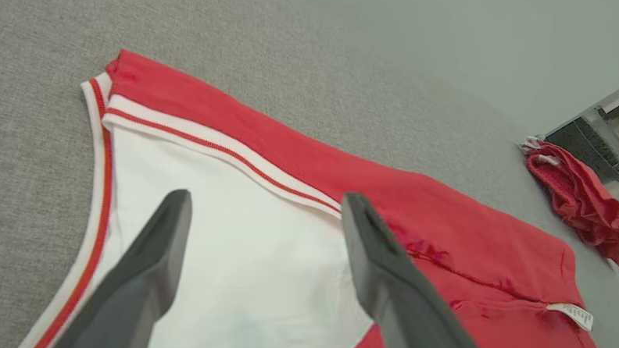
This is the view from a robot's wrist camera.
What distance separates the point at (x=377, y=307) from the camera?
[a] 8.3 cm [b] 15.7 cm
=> a
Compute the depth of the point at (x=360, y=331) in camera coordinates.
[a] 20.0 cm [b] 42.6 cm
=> a
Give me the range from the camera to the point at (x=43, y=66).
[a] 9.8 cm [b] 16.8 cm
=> b
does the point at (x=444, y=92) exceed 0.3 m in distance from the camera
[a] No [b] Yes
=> b
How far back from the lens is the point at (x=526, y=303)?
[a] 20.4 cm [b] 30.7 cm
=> b
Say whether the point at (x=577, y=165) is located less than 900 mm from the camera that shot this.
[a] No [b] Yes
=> b
